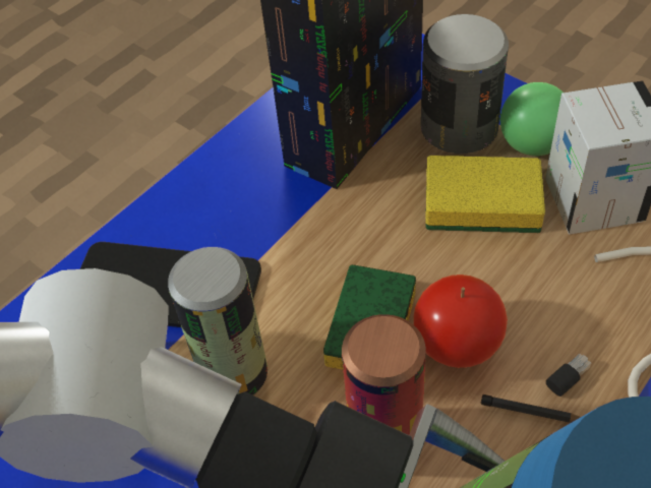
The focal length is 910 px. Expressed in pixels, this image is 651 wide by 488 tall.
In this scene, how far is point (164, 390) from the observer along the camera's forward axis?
433 mm

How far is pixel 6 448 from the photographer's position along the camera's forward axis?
429 mm

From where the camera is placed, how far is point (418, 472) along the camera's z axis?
662 millimetres

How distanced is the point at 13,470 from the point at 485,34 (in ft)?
1.700

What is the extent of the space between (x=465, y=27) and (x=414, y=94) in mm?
121

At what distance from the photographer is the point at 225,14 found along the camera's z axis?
246.3 cm

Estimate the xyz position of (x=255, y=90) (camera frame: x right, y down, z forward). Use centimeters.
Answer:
(-17.2, -37.8, 227.1)

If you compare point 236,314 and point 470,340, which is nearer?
point 236,314

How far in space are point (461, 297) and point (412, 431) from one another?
0.687 feet

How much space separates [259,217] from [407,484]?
404 mm

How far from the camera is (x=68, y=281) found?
1.470ft

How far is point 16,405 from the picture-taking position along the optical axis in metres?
0.412

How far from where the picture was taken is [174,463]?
1.416ft

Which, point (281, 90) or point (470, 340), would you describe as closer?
point (470, 340)

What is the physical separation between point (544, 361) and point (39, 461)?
1.346ft

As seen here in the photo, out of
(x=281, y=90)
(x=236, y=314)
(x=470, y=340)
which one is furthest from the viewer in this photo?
(x=281, y=90)

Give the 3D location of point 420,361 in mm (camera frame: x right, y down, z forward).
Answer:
(59, 73, 568)

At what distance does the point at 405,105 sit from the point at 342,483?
1.716 feet

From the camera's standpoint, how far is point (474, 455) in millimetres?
475

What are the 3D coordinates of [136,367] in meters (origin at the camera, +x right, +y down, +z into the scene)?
(-0.088, 0.058, 0.434)

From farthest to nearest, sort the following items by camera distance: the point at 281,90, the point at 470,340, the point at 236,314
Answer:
the point at 281,90
the point at 470,340
the point at 236,314

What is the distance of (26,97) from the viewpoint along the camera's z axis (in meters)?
2.305
